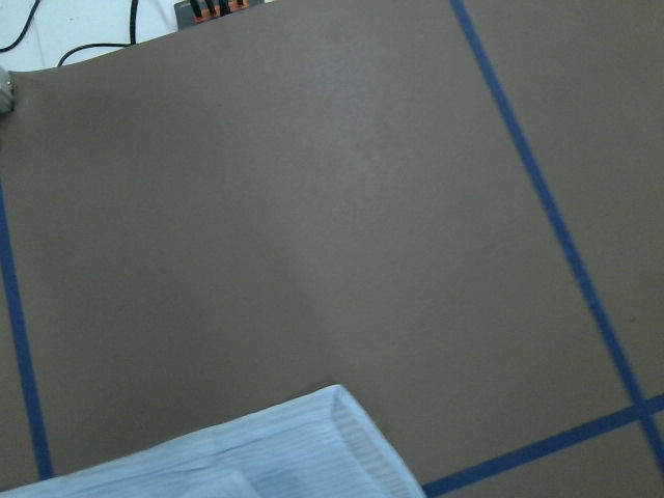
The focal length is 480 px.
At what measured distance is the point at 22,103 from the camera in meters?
0.390

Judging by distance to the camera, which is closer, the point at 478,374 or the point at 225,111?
the point at 478,374

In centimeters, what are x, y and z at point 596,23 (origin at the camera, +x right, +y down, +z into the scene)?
(21.9, -18.7, 39.8)

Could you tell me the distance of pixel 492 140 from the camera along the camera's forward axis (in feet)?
1.229

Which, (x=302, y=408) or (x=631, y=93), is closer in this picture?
(x=302, y=408)

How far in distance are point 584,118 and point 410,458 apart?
0.289m

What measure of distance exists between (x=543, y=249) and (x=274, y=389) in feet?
0.717

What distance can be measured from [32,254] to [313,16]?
0.967 ft

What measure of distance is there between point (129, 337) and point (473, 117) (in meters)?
0.309

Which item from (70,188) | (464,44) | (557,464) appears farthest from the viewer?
(464,44)

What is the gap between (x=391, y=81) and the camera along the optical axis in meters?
0.390

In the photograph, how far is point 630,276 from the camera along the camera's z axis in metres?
0.345

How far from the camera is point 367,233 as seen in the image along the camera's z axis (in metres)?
0.359

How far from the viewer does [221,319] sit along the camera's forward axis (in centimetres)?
34.6

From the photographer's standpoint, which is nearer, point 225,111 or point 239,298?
point 239,298

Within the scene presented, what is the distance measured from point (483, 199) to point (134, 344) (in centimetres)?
27.8

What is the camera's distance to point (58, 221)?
1.202 feet

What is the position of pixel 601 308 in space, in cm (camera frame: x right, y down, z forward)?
(19.0, 4.4, 34.0)

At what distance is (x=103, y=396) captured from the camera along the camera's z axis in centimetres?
33.3

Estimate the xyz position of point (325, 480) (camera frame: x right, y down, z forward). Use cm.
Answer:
(-0.5, 15.4, 31.6)

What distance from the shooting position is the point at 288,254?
0.356m

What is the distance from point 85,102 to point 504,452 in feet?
1.354

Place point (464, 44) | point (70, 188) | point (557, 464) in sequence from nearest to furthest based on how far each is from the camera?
1. point (557, 464)
2. point (70, 188)
3. point (464, 44)
